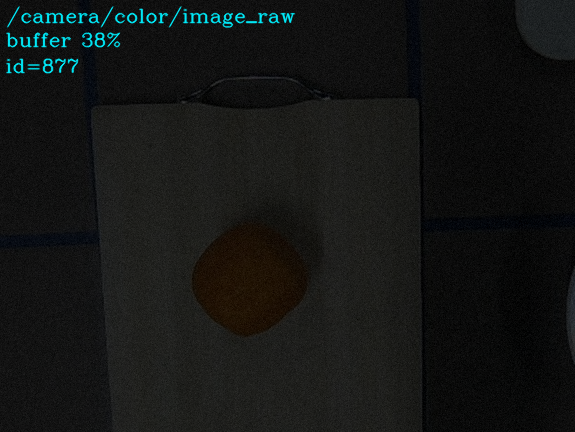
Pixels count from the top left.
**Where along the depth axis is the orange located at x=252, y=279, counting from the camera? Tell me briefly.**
Somewhere near 428 mm.

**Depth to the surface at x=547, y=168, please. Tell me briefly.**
Approximately 474 mm.

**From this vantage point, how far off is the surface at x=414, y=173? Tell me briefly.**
Around 478 mm.

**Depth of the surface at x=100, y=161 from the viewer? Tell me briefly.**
It's 506 mm away.

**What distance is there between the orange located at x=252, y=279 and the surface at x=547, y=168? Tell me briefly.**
Around 236 mm.

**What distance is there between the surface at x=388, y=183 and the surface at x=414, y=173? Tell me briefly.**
Roughly 20 mm.

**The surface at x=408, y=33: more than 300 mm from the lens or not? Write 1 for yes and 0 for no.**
1

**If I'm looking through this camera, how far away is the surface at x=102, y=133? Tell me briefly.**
504 mm from the camera.

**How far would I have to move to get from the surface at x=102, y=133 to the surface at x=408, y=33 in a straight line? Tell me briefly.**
About 239 mm.

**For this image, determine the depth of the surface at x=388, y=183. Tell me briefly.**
Somewhere near 481 mm.

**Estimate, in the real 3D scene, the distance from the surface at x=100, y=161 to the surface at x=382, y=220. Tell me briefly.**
I get 216 mm.

